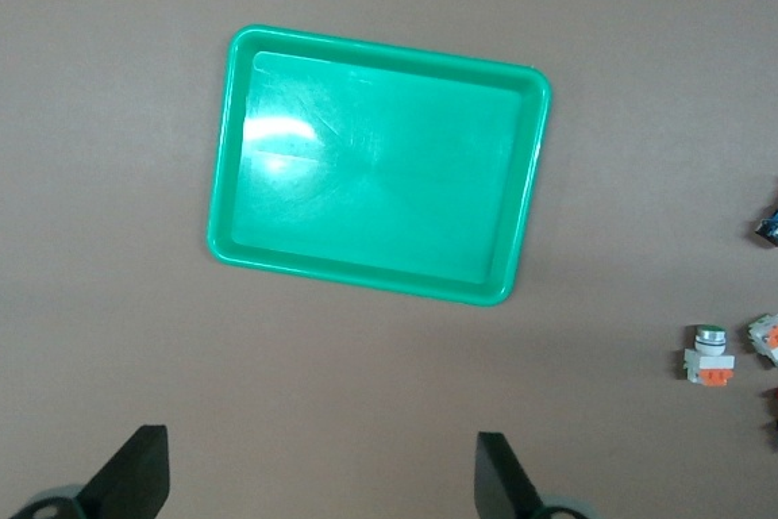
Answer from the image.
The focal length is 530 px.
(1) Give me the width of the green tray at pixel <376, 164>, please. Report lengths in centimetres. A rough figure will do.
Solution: about 34 cm
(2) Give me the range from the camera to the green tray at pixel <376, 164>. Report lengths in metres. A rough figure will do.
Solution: about 0.58 m
